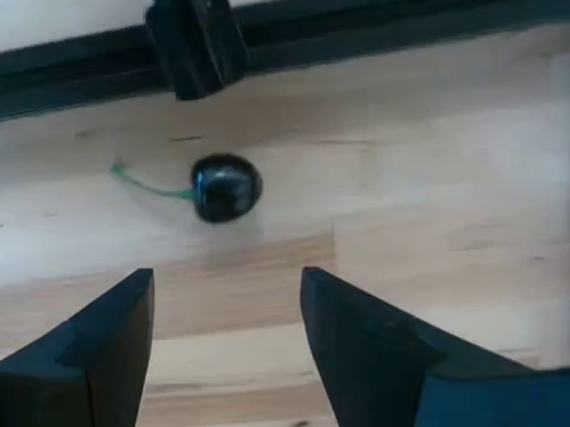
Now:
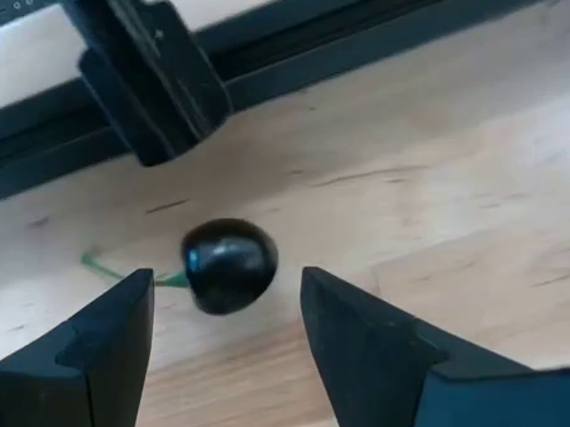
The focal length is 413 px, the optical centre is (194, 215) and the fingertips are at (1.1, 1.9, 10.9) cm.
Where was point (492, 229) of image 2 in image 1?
[429, 202]
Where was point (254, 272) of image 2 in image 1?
[242, 196]
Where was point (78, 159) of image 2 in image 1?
[124, 87]
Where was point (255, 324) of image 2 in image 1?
[236, 243]
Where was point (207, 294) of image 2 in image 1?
[206, 205]
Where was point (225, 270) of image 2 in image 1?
[220, 193]
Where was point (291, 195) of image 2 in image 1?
[283, 147]
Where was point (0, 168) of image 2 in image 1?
[59, 85]
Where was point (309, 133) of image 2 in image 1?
[305, 101]
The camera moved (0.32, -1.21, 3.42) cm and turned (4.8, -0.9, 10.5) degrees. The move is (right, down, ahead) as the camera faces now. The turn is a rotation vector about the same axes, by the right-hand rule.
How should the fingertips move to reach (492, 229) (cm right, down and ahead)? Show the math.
Same point in image 1: (429, 202)
Lens distortion: small
With the camera's turn undone = (429, 202) rotated by (-4.8, 0.9, -10.5) degrees = (434, 193)
Disparity in x = 434 - 492 = -58 px
Pixels from centre = 434 - 194 = 240 px
Depth = (focal length * move right - pixels from centre * move ahead) / disparity = (413 * 0.32 - 240 * 3.42) / (-58) = (132.16 - 820.8) / (-58) = -688.64 / (-58) = 11.9 cm
Right of the camera = (x - centre x) * depth / focal length = (492 - 194) * 11.9 / 413 = 8.6 cm
Down from the camera = (y - centre y) * depth / focal length = (229 - 215) * 11.9 / 413 = 0.4 cm
Offset = (right, down, depth) - fingertips = (8.6, 0.4, 11.9) - (1.1, 1.9, 10.9) = (7.5, -1.5, 1.0) cm
Between the fingers? no
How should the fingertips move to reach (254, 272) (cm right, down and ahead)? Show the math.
Same point in image 1: (242, 196)
Lens distortion: small
With the camera's turn undone = (242, 196) rotated by (-4.8, 0.9, -10.5) degrees = (247, 221)
Disparity in y = 221 - 272 = -51 px
Pixels from centre = 221 - 215 = 6 px
Depth = (focal length * move down - pixels from centre * move ahead) / disparity = (413 * (-1.21) - 6 * 3.42) / (-51) = (-499.73 - 20.52) / (-51) = -520.25 / (-51) = 10.2 cm
Right of the camera = (x - centre x) * depth / focal length = (254 - 194) * 10.2 / 413 = 1.5 cm
Down from the camera = (y - centre y) * depth / focal length = (272 - 215) * 10.2 / 413 = 1.4 cm
Offset = (right, down, depth) - fingertips = (1.5, 1.4, 10.2) - (1.1, 1.9, 10.9) = (0.4, -0.5, -0.7) cm
Between the fingers? yes
